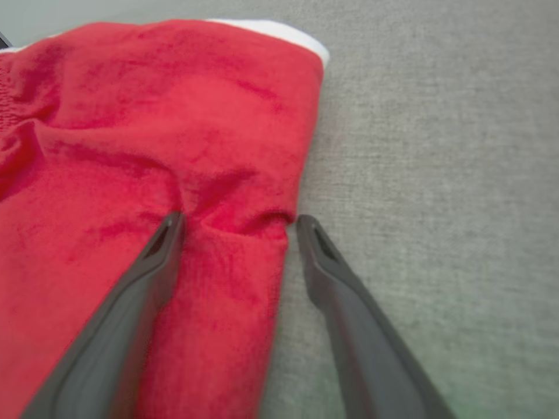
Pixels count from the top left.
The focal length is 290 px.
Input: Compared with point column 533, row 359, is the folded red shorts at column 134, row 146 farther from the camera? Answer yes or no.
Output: Yes
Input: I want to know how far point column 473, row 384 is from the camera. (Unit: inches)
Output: It's roughly 2.9 inches from the lens.
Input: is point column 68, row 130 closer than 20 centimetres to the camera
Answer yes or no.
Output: Yes
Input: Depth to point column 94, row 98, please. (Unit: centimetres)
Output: 10.6 centimetres from the camera.
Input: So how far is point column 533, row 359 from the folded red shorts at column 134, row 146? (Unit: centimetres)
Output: About 13.2 centimetres.
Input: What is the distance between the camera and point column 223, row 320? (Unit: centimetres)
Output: Approximately 8.4 centimetres.
